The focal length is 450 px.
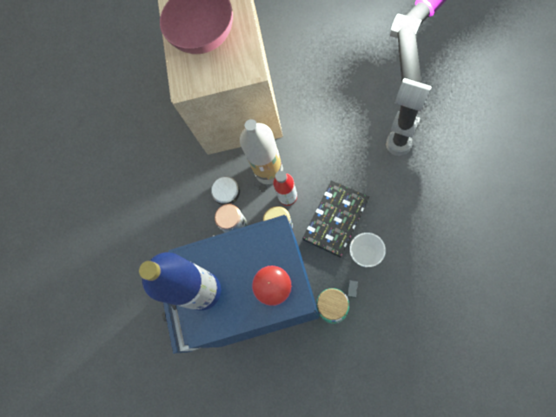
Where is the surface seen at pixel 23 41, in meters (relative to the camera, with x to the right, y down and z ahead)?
(-0.957, -0.629, 1.659)

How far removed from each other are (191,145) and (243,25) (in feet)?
1.432

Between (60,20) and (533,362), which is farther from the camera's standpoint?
(60,20)

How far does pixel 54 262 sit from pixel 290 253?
82.6cm

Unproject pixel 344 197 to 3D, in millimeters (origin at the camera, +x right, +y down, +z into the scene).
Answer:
(191, -31, 1301)

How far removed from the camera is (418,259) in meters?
1.259

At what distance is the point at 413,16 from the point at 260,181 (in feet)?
1.985

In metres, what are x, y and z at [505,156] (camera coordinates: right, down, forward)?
(0.650, -0.148, 1.311)

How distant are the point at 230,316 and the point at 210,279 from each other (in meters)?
0.112

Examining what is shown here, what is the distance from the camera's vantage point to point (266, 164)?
1229 mm

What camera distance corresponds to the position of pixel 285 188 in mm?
1218

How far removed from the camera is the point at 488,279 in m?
1.222

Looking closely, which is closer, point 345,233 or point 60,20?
point 345,233

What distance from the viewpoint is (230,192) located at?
134.6 cm

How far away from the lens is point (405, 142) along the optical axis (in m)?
1.295

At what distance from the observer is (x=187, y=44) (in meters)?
1.158

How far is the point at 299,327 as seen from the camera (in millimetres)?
1245

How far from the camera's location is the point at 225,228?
1237 mm

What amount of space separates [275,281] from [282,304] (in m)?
0.085

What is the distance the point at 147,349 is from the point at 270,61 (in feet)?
3.242
